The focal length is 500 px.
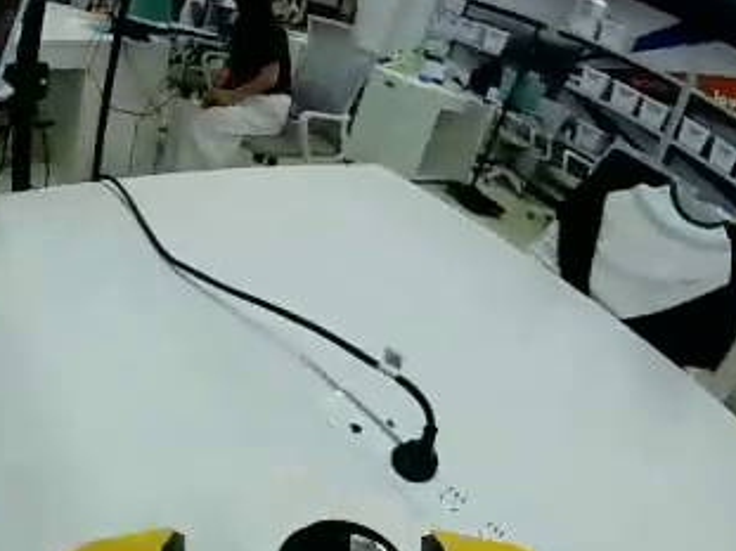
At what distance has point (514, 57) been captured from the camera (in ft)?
11.282

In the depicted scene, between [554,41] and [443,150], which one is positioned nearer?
[554,41]

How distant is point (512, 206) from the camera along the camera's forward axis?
421.7 cm

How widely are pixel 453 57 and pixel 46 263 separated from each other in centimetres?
560.3

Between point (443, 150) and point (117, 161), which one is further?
point (443, 150)

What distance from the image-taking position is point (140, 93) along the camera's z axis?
5.959ft

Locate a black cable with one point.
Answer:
(285, 313)

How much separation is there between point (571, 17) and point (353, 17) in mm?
2657

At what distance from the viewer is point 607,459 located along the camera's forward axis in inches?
17.92

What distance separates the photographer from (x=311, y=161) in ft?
7.011

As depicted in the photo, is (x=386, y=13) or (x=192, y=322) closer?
(x=192, y=322)

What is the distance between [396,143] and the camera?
3478 millimetres

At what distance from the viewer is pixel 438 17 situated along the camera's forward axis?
17.343 feet

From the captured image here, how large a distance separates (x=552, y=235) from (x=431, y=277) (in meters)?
0.483

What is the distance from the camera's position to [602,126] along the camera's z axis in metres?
4.495

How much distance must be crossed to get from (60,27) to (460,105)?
281.4cm

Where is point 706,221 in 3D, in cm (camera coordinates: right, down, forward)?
(67.0, -11.8, 81.2)

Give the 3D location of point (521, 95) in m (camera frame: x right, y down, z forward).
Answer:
(1.173, -1.345, 3.442)
